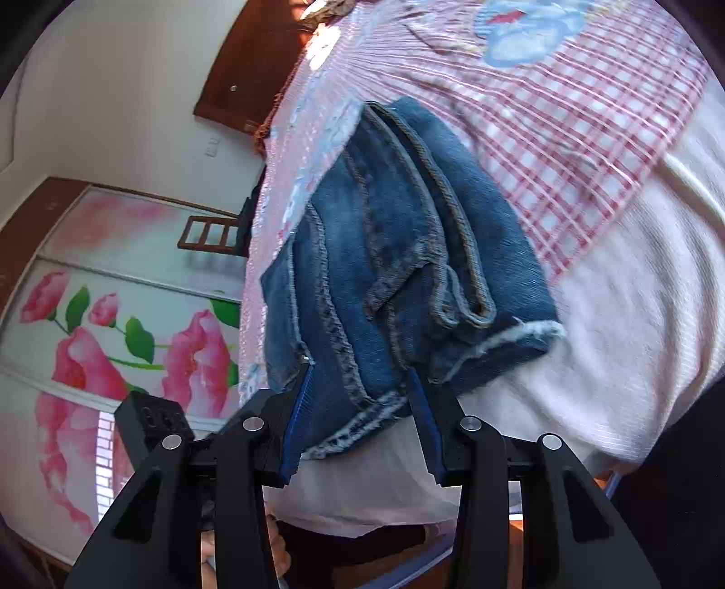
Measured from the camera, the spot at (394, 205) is 14 centimeters away.
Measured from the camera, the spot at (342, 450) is 18 centimeters away.
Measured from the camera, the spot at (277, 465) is 6 centimeters away.
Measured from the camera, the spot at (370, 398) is 14 centimeters away.
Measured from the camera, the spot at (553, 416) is 8 centimeters away.
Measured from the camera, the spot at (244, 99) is 133 centimeters away.
